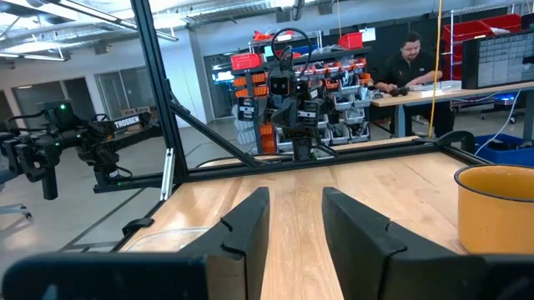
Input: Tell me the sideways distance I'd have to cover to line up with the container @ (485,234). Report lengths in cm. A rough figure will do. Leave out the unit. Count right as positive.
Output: 24
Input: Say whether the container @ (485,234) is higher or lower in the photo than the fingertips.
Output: lower
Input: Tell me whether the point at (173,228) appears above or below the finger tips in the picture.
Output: below
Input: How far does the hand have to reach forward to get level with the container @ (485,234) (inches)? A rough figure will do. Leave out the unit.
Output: 6
